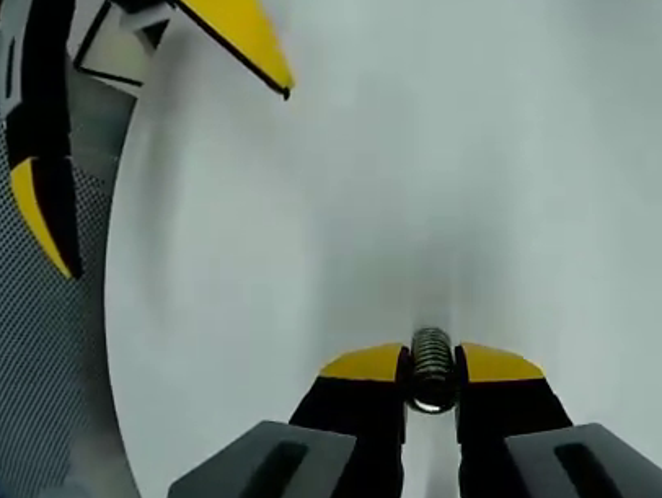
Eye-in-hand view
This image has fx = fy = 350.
i need the depth for the spring near 434,371 Answer: 10.1 cm
depth of the point at 175,216 Answer: 17.7 cm
Depth comparison between the point at 434,392 and the point at 374,302: which is farther? Answer: the point at 374,302
5.5 cm — is the point at 542,335 closer than that to the camera? Reply YES or NO. Answer: NO
